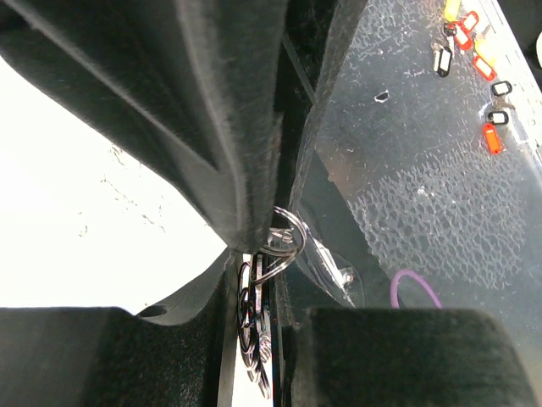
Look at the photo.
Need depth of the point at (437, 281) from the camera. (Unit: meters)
roughly 0.444 m

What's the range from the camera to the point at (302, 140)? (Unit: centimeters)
roughly 7.5 cm

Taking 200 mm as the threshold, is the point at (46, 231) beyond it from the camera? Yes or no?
yes

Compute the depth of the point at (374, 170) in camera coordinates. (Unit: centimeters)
roughly 42.6 cm

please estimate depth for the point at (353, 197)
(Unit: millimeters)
roughly 409 mm

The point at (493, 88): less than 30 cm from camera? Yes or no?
no

